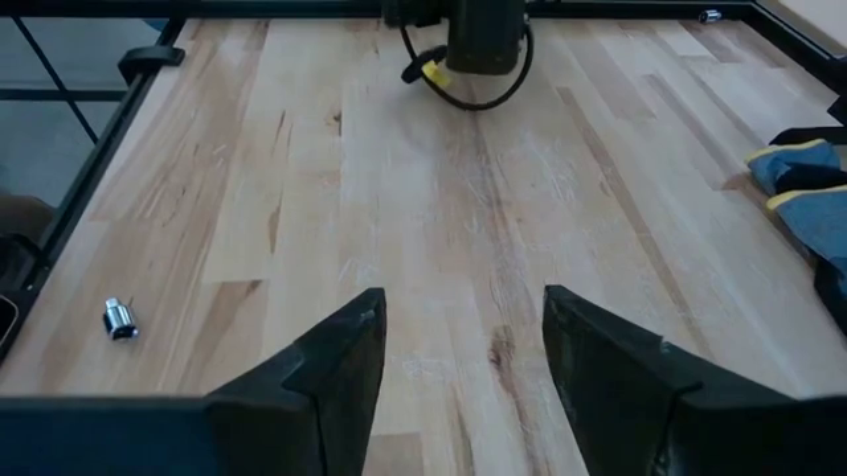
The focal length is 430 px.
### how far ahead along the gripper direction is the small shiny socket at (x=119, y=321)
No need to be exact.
About 0.12 m along the axis.

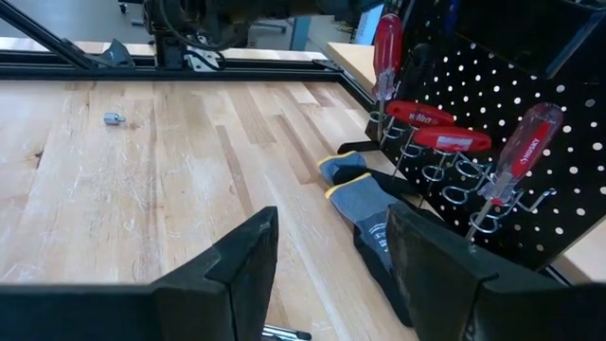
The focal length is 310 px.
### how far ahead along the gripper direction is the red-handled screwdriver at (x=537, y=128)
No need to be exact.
About 0.13 m along the axis.

